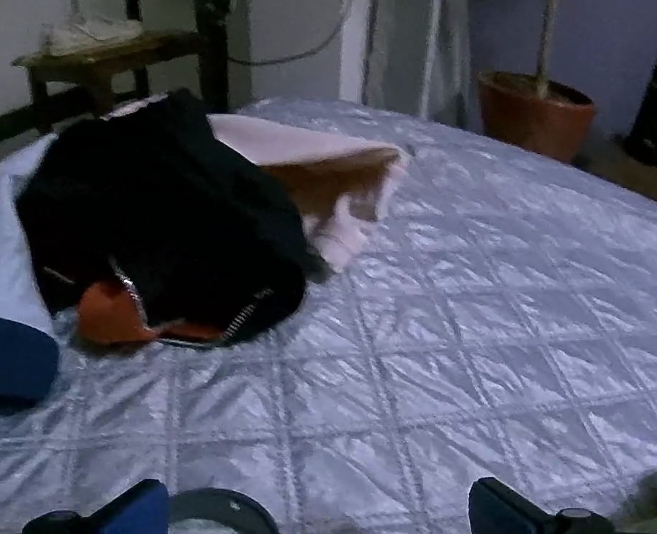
Tell me how far it is between the spot at (553, 124) and the potted plant at (535, 113). Give it in mm.
=> The Euclidean distance from the spot at (553, 124) to the potted plant at (535, 113) measures 40 mm.
Please tell me the depth of the wooden bench at (99, 59) as seen from the camera. Give it in mm.
=> Along the camera's viewing axis, the wooden bench at (99, 59) is 1054 mm out.
Could you estimate how far the potted plant at (535, 113) is from the camera (mm)?
=> The z-distance from the camera to the potted plant at (535, 113) is 931 mm.
distance camera the black jacket at (164, 217)
Give it in mm.
=> The black jacket at (164, 217) sits 237 mm from the camera.
Find the real distance, not the image one, between the spot at (591, 342) and the spot at (89, 411). Give it in mm.
=> The Euclidean distance from the spot at (591, 342) to the spot at (89, 411) measures 286 mm.
In this picture, how far from the camera is the spot at (281, 340) (mm)?
=> The estimated depth of the spot at (281, 340) from the camera is 293 mm.
Camera distance of the spot at (553, 124) (mm)?
=> From the viewpoint of this photo, the spot at (553, 124) is 933 mm away.
